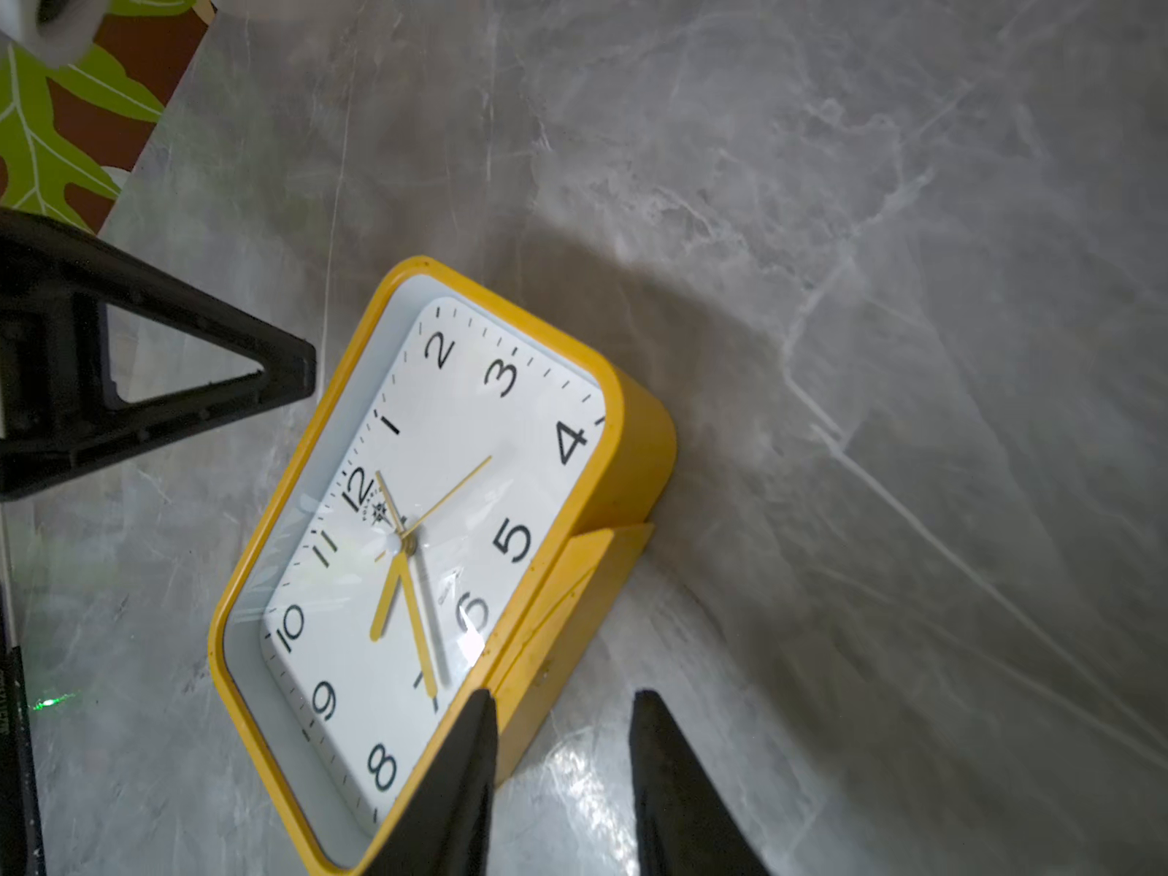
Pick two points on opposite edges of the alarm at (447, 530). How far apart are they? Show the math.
Physical size ≈ 14.3 cm
Opposite edges: (286, 825), (558, 330)
Apparent size = √((558 - 286)² + (825 - 330)²) = 565 px
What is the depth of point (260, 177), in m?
0.288
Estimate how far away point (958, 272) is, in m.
0.119
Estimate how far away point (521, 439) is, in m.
0.135
